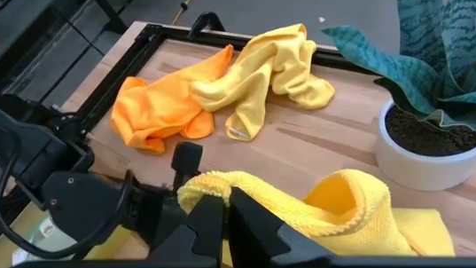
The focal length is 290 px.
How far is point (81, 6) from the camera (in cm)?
305.6
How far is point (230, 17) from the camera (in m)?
2.186
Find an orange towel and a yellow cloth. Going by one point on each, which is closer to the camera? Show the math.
Orange towel: pixel (157, 111), depth ≈ 56.6 cm
Yellow cloth: pixel (271, 64), depth ≈ 46.6 cm
Comparison: 46.6 < 56.6
Closer to the camera: yellow cloth
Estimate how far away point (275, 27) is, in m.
1.896
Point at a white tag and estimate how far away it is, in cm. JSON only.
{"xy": [47, 231], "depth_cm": 51.4}
